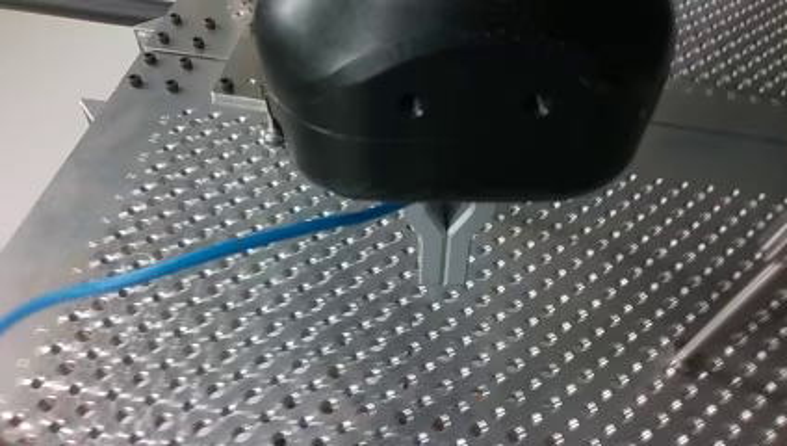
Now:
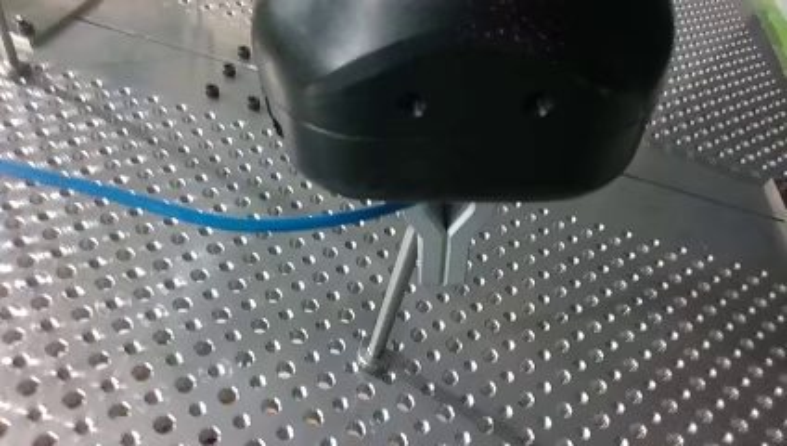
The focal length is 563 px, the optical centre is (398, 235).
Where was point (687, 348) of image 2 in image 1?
out of view
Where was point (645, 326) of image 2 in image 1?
out of view
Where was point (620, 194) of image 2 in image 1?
out of view
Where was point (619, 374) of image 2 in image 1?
out of view
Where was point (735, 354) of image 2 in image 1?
out of view
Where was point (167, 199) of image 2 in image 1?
hidden
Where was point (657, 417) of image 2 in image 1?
out of view
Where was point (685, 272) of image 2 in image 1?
out of view
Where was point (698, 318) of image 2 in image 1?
out of view
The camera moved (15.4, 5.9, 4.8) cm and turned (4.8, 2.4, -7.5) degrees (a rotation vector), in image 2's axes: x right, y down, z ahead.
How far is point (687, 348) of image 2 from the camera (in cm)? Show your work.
Match in image 1: out of view, so can't triangulate
Depth by eye ≈ 33.3 cm
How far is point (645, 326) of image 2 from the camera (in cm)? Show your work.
Match in image 1: out of view, so can't triangulate
Depth by eye ≈ 33.9 cm
